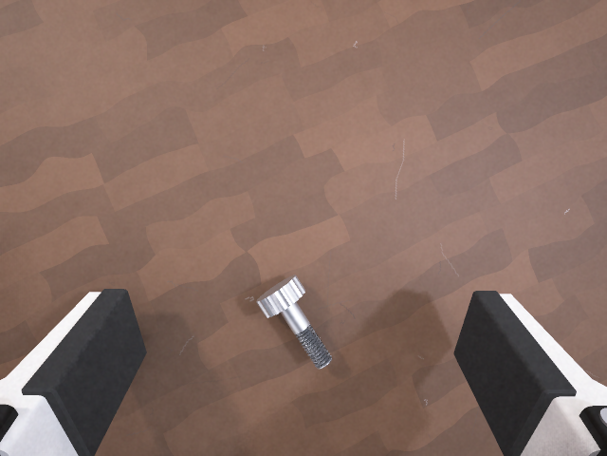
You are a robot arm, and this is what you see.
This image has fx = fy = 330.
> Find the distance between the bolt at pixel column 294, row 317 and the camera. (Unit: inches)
4
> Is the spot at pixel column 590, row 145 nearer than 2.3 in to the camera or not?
No.
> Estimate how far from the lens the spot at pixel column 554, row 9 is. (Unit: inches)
5
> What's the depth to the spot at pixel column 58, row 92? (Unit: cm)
10
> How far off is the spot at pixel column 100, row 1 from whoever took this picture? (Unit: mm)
106
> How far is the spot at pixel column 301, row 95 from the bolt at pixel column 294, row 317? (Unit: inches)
3
